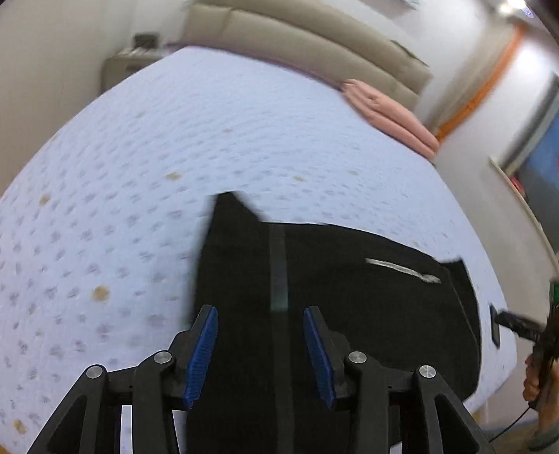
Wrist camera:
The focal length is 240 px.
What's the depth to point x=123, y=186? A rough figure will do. It's roughly 32 cm from the lens.
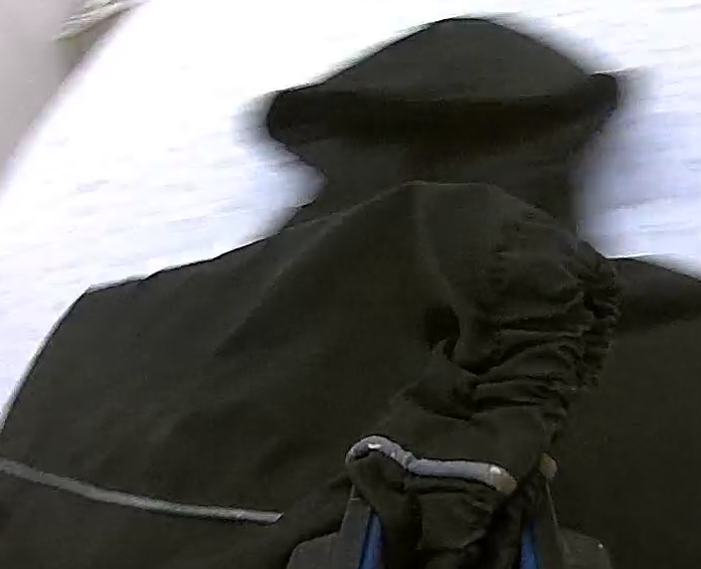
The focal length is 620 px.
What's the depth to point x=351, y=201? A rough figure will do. It's roughly 40 cm from the lens.
